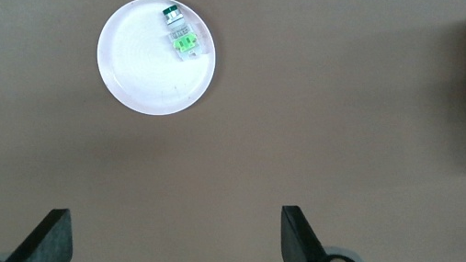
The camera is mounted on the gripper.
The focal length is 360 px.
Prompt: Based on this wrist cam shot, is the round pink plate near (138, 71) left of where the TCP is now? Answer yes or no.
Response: Yes.

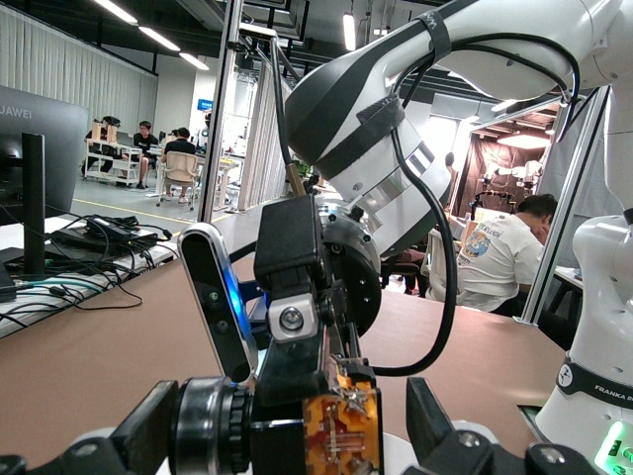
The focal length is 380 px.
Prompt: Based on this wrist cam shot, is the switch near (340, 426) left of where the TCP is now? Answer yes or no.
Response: No.

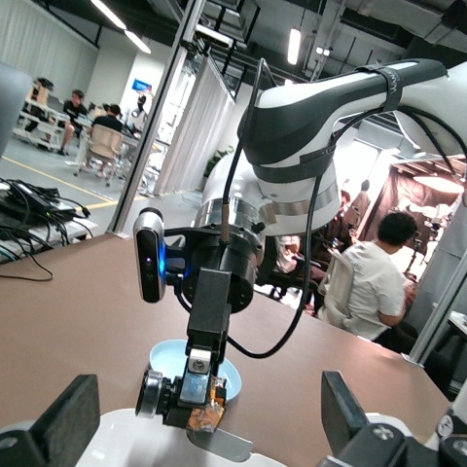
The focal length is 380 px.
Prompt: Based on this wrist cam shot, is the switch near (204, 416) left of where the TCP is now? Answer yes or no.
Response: Yes.

